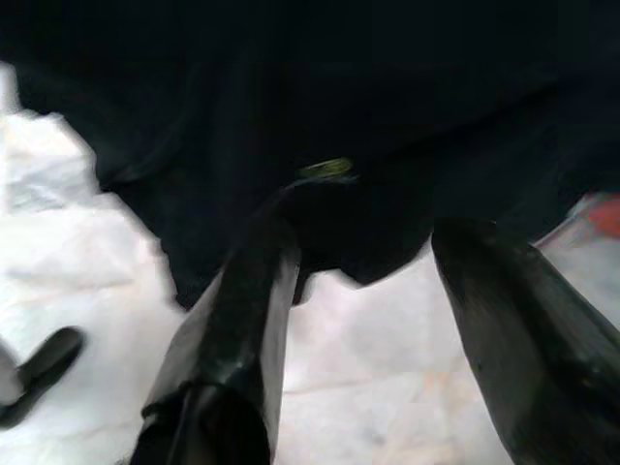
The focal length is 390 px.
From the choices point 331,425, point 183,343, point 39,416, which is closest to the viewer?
point 183,343

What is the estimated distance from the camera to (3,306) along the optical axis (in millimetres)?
741

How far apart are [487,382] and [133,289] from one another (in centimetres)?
83.9

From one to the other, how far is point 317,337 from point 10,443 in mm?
567

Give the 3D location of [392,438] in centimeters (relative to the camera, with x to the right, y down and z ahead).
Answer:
(17.3, 44.3, 81.4)

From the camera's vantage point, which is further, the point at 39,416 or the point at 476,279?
the point at 39,416

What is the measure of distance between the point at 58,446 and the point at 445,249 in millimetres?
831

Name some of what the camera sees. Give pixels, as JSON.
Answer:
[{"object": "black cloth", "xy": [291, 108]}]

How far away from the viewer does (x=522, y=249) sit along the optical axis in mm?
72

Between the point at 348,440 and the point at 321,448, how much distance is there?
0.058m

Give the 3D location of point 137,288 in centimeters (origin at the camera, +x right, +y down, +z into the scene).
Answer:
(-35.9, 12.7, 80.5)

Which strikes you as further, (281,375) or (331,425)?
(331,425)

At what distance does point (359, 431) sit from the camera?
0.805 meters

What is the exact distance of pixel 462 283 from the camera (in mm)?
79

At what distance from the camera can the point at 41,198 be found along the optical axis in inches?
32.83

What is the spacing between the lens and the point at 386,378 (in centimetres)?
84.7

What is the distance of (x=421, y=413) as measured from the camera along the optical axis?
0.840 metres

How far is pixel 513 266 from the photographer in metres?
0.068
